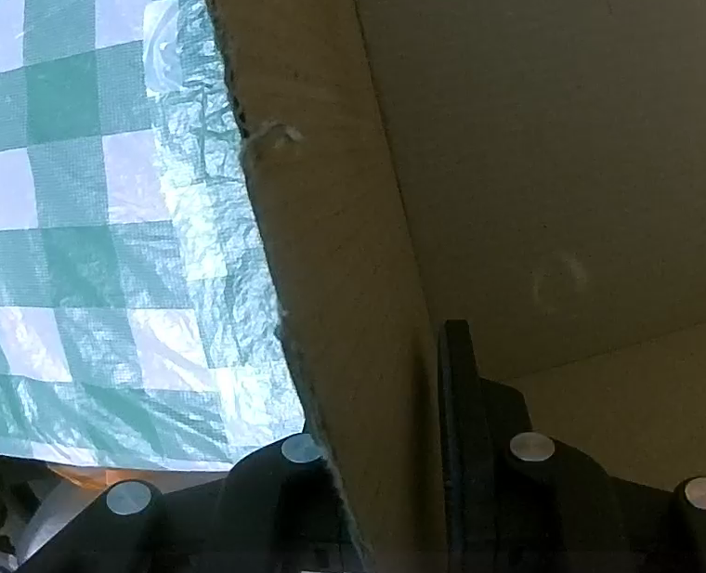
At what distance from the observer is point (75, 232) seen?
19.2 cm

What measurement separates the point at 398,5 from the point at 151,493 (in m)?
0.12

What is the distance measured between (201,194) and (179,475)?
0.362ft

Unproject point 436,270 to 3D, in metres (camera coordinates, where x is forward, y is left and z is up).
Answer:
(0.149, -0.022, 0.004)

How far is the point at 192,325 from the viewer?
7.62 inches

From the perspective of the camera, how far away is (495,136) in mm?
138

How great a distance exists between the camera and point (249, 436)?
0.20 metres

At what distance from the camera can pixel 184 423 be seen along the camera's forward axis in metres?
0.20

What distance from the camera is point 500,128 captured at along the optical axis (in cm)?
13.7

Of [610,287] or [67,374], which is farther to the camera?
[67,374]

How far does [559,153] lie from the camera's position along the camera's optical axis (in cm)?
13.7

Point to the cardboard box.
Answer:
(320,140)

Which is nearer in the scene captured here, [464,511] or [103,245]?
[464,511]

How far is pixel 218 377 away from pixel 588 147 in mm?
142

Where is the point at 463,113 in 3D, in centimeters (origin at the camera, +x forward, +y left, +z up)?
(13.7, -2.8, 4.4)

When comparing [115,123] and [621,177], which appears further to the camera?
[115,123]

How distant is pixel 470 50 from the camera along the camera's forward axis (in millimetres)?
133

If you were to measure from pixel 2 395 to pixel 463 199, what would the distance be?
0.695ft
